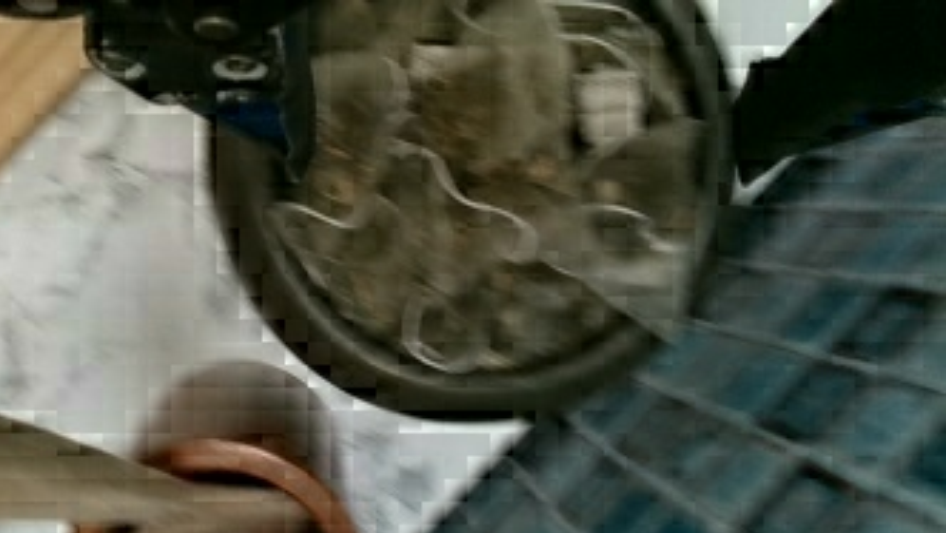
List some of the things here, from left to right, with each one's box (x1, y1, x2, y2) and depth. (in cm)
1. dark round bowl: [211, 0, 735, 422]; 24.7 cm
2. tea bag: [268, 205, 342, 291]; 24.5 cm
3. tea bag: [299, 51, 407, 219]; 24.4 cm
4. tea bag: [331, 197, 413, 336]; 25.3 cm
5. tea bag: [385, 143, 462, 294]; 24.8 cm
6. tea bag: [402, 288, 496, 373]; 25.8 cm
7. tea bag: [410, 0, 570, 185]; 23.0 cm
8. tea bag: [470, 168, 590, 265]; 24.3 cm
9. tea bag: [484, 265, 615, 368]; 26.1 cm
10. tea bag: [556, 3, 687, 120]; 24.6 cm
11. tea bag: [576, 68, 647, 148]; 24.3 cm
12. tea bag: [581, 117, 707, 239]; 24.2 cm
13. tea bag: [581, 208, 690, 339]; 24.9 cm

